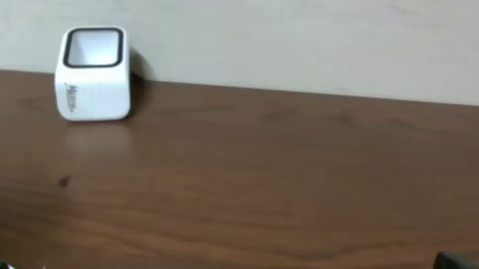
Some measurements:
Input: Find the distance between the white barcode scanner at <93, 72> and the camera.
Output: roughly 48.7 cm
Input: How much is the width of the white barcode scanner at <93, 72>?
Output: roughly 8.7 cm
